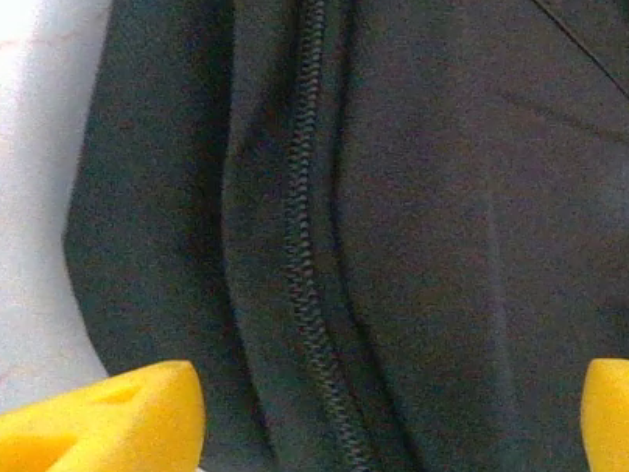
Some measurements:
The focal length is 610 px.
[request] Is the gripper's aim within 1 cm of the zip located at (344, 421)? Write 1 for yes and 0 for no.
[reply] 0
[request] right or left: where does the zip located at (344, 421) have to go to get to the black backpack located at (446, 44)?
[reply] right
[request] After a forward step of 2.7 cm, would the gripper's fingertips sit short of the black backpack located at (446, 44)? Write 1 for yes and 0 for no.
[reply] 1
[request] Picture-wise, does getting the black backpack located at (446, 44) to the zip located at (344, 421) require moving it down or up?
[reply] down
